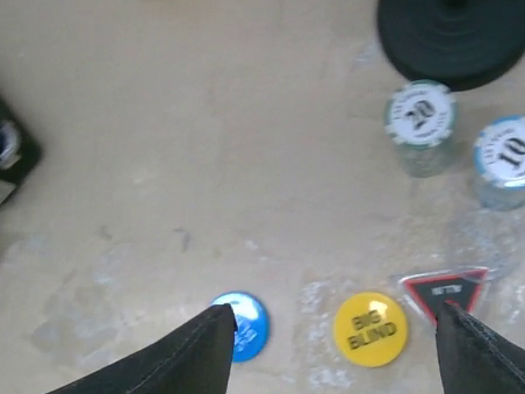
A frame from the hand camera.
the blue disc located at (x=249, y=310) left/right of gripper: Left.
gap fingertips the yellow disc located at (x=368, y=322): 19.3 centimeters.
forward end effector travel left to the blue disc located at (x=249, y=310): 13.5 centimeters.
